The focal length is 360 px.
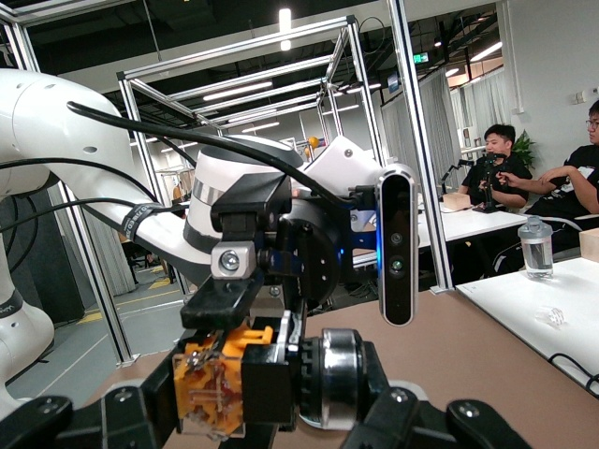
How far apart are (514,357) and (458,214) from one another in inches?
66.10

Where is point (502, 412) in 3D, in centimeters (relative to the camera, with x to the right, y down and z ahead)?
(37.4, 35.0, 67.1)

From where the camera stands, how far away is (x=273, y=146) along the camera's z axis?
0.258 metres

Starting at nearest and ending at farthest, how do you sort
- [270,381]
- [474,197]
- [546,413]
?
[270,381] → [546,413] → [474,197]

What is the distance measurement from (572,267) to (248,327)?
4.612 ft

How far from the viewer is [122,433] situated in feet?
0.293

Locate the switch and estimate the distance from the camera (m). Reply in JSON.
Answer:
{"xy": [234, 383], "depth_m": 0.123}

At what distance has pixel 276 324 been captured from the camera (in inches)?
5.51

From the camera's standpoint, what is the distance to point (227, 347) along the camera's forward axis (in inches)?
5.02

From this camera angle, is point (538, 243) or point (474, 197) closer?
point (538, 243)

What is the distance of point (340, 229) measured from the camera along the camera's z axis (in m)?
0.239

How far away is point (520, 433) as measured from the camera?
619 millimetres

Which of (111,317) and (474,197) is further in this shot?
(474,197)

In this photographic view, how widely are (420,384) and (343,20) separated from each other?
1669 mm

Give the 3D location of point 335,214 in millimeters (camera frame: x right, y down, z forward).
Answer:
(22, -7, 240)

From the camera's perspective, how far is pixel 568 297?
1.016 metres

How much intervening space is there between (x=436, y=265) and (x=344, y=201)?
1120 mm

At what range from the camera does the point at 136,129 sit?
239 millimetres
